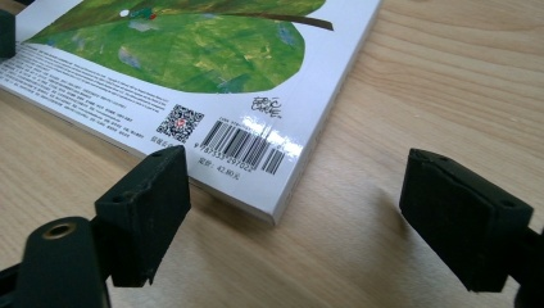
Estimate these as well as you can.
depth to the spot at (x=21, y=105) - 0.137 m
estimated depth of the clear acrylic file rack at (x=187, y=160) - not in the image
